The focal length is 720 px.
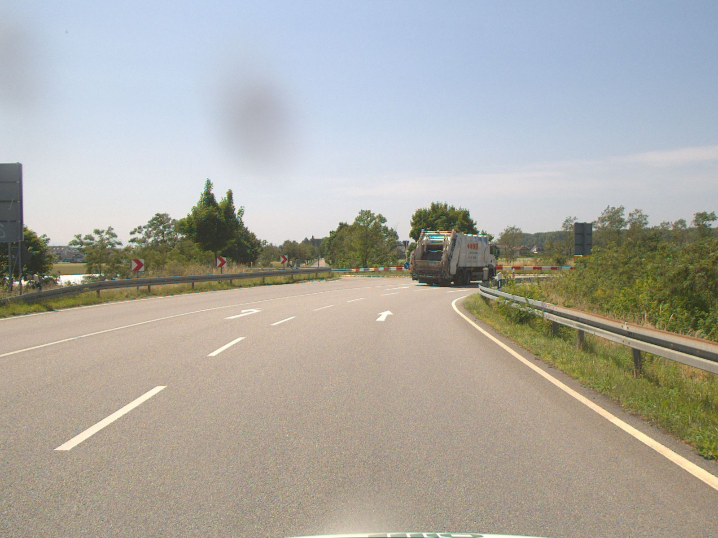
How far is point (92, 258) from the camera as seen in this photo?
47.0 metres

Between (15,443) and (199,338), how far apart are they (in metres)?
8.51

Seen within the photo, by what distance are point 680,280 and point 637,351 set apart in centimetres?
800

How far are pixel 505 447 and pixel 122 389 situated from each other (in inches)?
194

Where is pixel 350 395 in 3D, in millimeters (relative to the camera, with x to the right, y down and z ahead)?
(-96, 1403, 8462)

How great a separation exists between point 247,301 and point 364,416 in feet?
71.1

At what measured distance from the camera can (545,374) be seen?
33.5 ft

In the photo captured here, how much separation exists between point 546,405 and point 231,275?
32.2 meters

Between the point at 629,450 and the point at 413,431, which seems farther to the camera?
the point at 413,431

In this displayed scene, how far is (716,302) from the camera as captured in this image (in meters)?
17.5

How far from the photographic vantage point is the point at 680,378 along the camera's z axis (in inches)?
350

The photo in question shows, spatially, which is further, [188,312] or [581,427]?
[188,312]

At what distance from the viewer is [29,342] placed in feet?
45.9

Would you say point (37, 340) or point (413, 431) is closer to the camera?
point (413, 431)

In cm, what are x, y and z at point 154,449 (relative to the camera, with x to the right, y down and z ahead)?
(-171, 143, 613)

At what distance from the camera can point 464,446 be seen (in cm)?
623

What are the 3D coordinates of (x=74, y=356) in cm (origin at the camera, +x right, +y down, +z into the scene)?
(-462, 135, 1197)

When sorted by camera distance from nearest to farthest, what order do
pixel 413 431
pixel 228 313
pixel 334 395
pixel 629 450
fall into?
pixel 629 450 → pixel 413 431 → pixel 334 395 → pixel 228 313

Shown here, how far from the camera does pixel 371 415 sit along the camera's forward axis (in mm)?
7357

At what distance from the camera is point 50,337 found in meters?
15.1

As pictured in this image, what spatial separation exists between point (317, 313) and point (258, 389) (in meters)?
13.4

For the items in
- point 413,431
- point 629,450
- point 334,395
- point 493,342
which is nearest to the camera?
point 629,450

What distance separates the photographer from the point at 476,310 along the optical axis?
23165 millimetres
